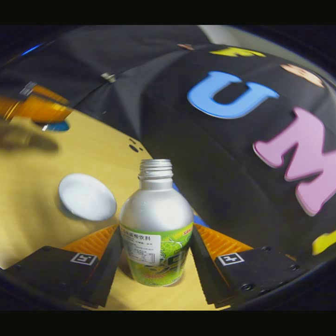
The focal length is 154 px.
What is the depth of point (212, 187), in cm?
55.1
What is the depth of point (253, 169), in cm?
44.9
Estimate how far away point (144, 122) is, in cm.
76.1
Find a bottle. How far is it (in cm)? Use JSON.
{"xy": [156, 210], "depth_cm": 11.1}
